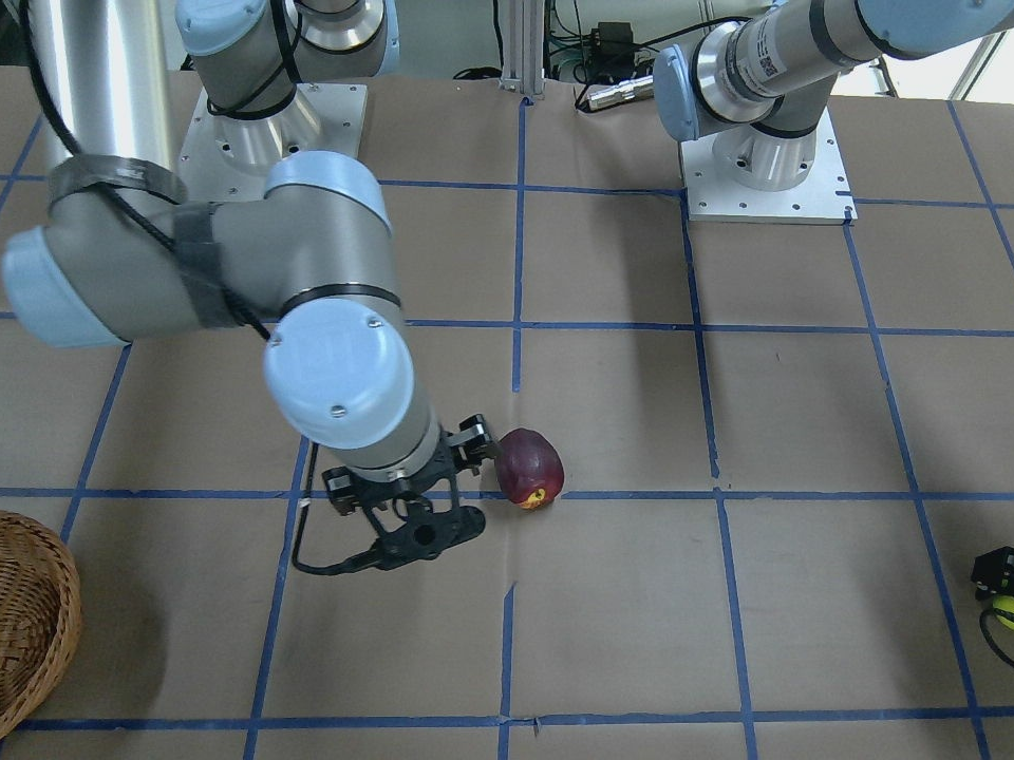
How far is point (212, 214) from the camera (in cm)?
45.0
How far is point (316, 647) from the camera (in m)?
0.763
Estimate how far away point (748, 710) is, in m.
0.748
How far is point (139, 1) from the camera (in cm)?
48.5
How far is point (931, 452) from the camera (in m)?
0.902
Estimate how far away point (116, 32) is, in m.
0.465
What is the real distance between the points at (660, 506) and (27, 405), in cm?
76.1
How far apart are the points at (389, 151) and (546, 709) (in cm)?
81.8
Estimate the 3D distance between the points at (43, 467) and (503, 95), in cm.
81.1
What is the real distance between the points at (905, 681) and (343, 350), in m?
0.682
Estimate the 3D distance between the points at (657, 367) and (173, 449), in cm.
59.1
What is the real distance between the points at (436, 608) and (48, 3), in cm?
60.8
